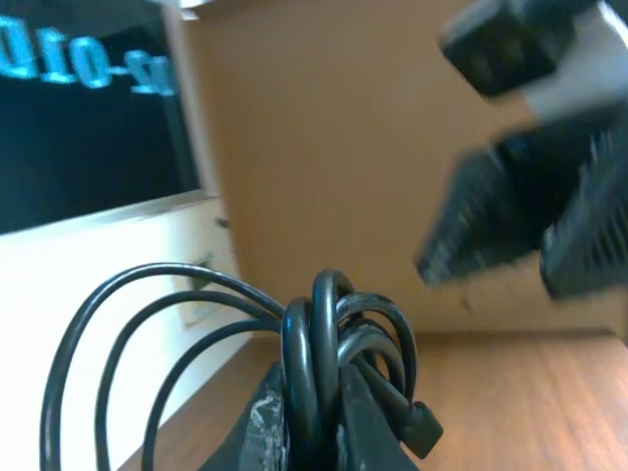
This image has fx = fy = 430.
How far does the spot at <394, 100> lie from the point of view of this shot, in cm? 85.4 centimeters.
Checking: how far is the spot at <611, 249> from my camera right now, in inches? 5.4 inches.
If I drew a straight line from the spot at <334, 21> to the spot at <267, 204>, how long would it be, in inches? 16.6 inches.
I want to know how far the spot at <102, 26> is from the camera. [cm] 81.5 centimeters.
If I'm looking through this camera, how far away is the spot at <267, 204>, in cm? 101.6 centimeters.
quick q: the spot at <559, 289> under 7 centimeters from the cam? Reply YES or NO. NO.
